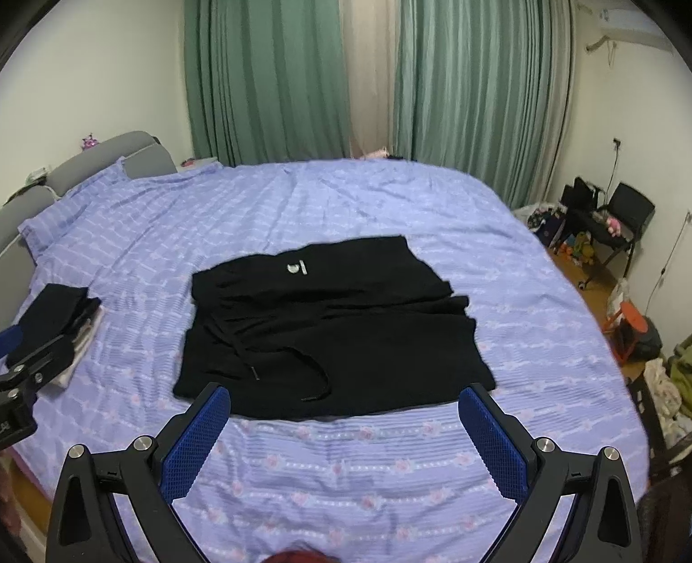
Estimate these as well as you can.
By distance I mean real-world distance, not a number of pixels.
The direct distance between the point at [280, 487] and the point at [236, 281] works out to 40.2 centimeters.
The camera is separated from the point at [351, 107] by 183.8 centimeters.
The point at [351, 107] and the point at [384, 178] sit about 114.2 centimeters from each other.
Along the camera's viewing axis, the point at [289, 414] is 34.7 centimeters out.
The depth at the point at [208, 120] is 190.0 centimeters.
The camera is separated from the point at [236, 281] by 54.4 centimeters.
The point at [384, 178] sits 114.3 centimeters from the camera.
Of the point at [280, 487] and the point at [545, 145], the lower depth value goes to the point at [280, 487].
